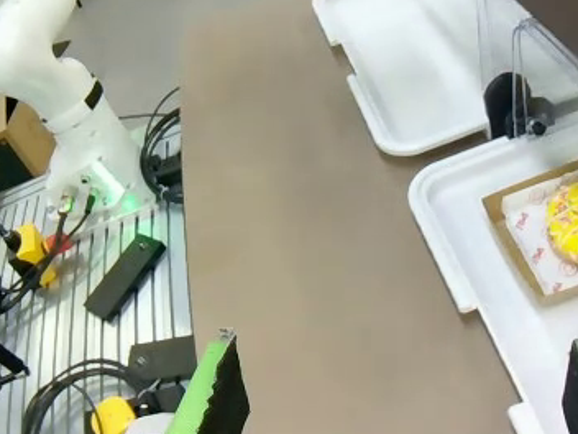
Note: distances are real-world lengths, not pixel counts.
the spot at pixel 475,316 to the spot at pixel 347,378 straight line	128 millimetres
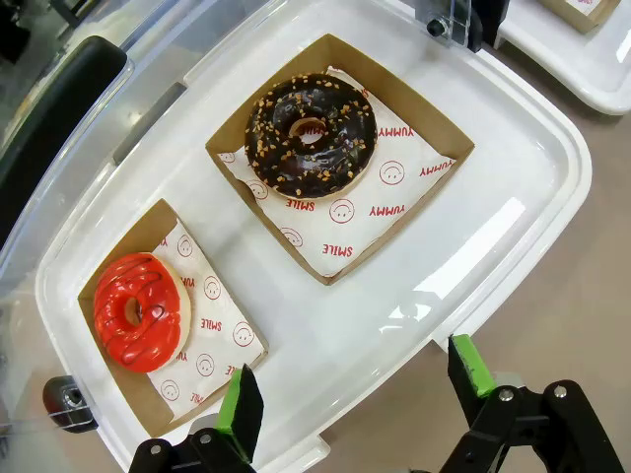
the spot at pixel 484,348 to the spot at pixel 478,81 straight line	191 millimetres
